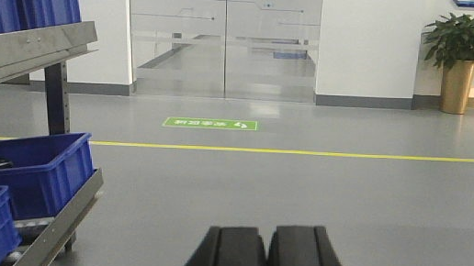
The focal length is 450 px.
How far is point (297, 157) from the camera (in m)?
2.956
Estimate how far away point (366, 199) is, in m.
2.384
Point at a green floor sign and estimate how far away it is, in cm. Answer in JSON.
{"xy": [192, 123], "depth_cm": 360.5}
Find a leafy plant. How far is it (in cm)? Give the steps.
Location: (464, 37)
Edges: (462, 15), (462, 60)
Span in the image = 60 - 15 = 45 px
Real span ≈ 42.6 cm
Depth = focal length · real span / span in the image = 450 · 42.6 / 45 = 426.0 cm
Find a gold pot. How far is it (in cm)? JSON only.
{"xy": [457, 78], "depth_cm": 427.7}
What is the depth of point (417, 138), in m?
3.474
